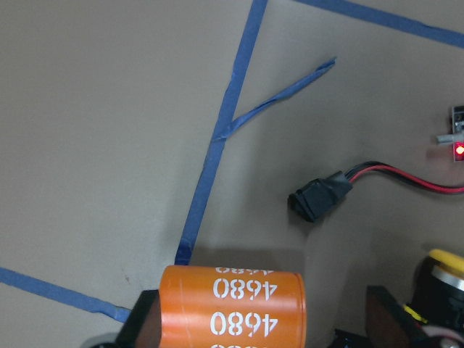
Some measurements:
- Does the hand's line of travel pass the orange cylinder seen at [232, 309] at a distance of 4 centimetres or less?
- Yes.
